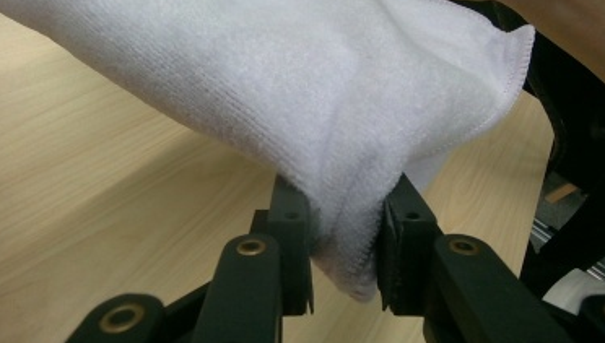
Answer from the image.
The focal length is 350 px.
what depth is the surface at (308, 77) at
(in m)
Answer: 0.094 meters
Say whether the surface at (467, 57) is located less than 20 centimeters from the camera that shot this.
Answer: Yes
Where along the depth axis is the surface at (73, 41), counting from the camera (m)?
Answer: 0.093 meters
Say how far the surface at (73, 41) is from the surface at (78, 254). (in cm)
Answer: 16.3 centimeters
